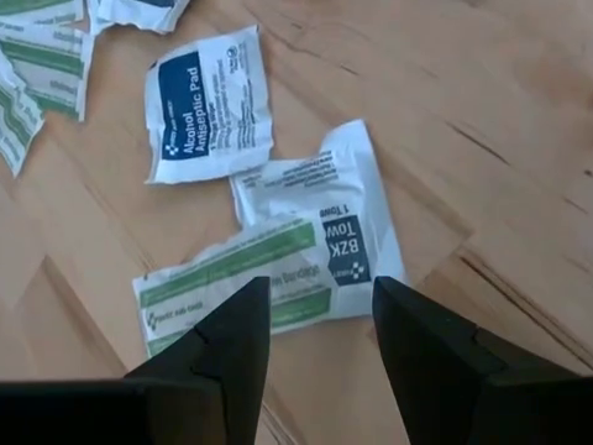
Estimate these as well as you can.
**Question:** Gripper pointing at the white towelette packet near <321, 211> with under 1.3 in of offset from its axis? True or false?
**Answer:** true

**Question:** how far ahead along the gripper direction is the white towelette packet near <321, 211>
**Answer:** 0.020 m

